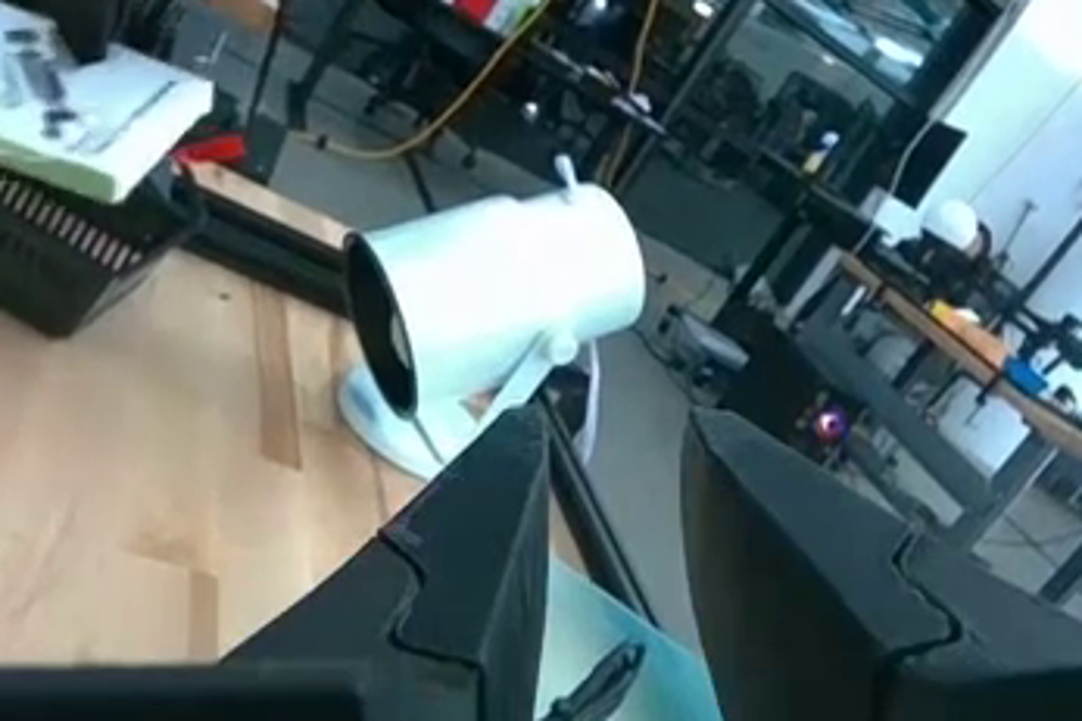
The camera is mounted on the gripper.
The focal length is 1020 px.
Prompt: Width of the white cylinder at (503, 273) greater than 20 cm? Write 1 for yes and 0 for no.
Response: 0

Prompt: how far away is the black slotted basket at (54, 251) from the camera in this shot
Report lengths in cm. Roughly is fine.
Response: 48 cm from the camera.

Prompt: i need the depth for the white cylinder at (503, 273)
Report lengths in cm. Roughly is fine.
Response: The depth is 55 cm.

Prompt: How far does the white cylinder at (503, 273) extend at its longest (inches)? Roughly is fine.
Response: close to 7 in

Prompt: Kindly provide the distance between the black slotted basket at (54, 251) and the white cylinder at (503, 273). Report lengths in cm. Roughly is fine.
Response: 22 cm

